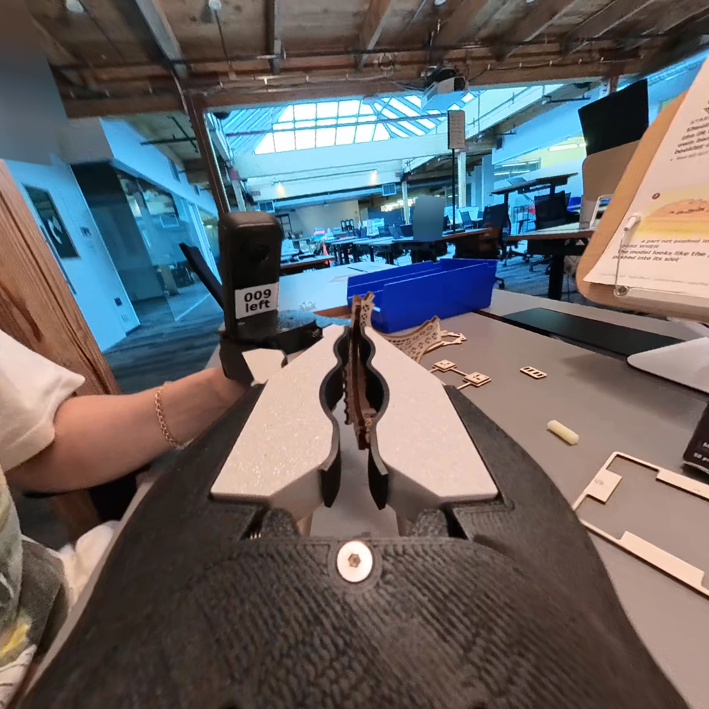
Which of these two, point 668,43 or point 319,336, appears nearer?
point 319,336

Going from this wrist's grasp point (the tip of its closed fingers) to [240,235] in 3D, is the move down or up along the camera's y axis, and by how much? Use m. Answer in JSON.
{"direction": "up", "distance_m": 0.068}

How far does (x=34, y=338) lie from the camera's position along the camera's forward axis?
2.028ft

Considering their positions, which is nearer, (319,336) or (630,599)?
(630,599)

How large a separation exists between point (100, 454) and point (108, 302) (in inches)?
199.22

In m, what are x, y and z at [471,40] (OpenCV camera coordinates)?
(1.701, -4.579, 4.342)

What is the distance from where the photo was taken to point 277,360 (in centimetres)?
19.6

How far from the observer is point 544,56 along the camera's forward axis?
15.630 feet

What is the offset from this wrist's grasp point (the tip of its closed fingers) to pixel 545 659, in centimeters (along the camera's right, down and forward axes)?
(2.6, 5.6, -11.3)

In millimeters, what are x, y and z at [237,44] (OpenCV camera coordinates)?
(-1522, -4025, 3862)

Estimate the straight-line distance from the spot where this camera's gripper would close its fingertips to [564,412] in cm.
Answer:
27.5

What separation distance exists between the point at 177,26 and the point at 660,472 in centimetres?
553.0

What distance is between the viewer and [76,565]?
0.825 feet

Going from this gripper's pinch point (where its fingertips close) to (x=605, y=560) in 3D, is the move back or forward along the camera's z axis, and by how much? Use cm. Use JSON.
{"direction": "forward", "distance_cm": 2.4}

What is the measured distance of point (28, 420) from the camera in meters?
0.29

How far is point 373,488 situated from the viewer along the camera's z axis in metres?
0.08

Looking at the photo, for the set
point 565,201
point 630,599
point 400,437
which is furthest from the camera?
point 565,201

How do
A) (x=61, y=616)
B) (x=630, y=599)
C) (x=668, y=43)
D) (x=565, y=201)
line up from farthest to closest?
(x=668, y=43) > (x=565, y=201) > (x=61, y=616) > (x=630, y=599)

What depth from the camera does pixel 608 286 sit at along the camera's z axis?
0.33 meters

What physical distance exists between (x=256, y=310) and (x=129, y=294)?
5.92 metres

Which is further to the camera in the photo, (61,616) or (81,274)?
(81,274)

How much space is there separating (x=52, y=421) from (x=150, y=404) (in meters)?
0.11

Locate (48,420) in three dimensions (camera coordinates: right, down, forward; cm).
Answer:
(-31.8, 6.9, 31.0)

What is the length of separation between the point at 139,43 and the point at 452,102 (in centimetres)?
411.4

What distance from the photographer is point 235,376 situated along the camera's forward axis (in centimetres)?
18.3

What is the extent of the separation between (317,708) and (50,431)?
16.32 inches

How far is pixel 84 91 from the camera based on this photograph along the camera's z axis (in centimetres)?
380.2
